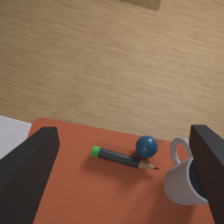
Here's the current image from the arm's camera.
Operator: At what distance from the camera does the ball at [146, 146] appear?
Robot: About 35.7 centimeters.
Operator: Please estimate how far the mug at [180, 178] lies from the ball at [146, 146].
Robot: 8.4 centimeters or so.
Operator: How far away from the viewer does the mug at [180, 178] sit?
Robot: That's 28.9 centimeters.
